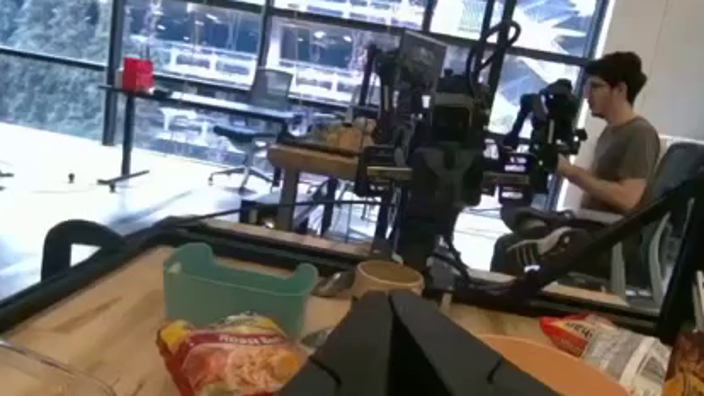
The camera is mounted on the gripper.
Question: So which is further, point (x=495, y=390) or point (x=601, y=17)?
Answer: point (x=601, y=17)

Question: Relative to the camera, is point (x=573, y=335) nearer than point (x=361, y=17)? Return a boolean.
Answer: true

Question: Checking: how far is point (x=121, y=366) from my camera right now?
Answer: 0.5 m

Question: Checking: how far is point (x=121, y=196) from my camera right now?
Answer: 4.3 m

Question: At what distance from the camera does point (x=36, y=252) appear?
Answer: 3.0 m

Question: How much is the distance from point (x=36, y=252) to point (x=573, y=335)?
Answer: 3.1 m

